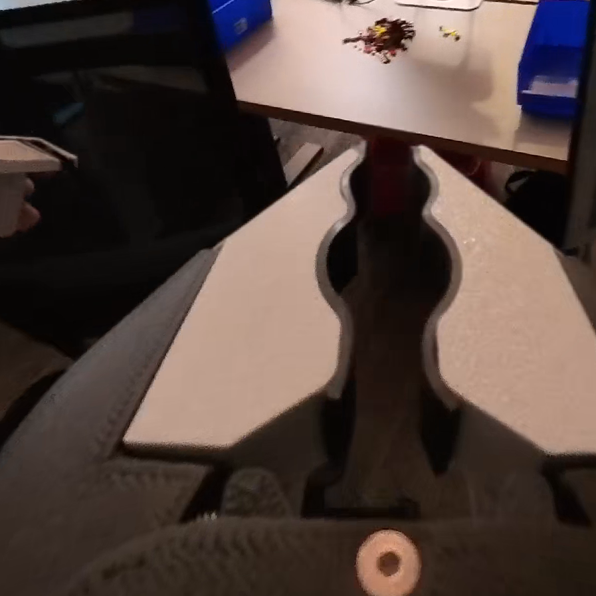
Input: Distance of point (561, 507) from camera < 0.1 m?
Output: Yes
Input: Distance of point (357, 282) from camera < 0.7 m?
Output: No
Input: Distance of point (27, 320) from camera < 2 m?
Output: Yes
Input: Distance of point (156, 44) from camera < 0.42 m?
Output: No
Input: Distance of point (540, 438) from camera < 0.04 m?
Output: No
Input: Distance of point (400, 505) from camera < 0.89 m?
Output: No
